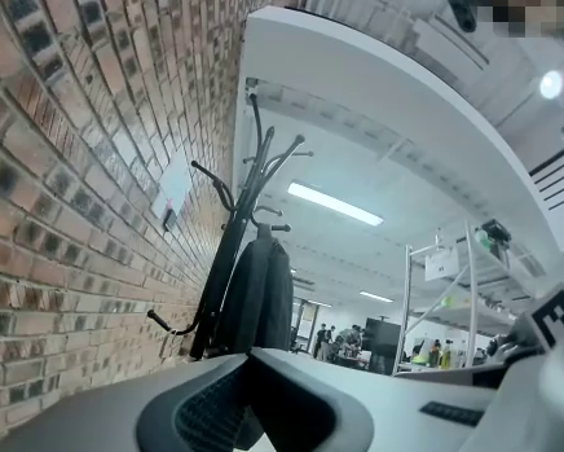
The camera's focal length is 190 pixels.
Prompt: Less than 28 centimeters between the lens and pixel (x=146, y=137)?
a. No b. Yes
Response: a. No

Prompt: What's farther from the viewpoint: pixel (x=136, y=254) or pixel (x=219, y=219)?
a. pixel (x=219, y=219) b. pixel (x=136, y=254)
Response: a. pixel (x=219, y=219)

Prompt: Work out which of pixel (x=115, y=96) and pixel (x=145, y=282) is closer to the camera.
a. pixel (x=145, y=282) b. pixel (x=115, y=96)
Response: b. pixel (x=115, y=96)

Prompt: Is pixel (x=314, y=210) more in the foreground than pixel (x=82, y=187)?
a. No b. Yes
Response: a. No

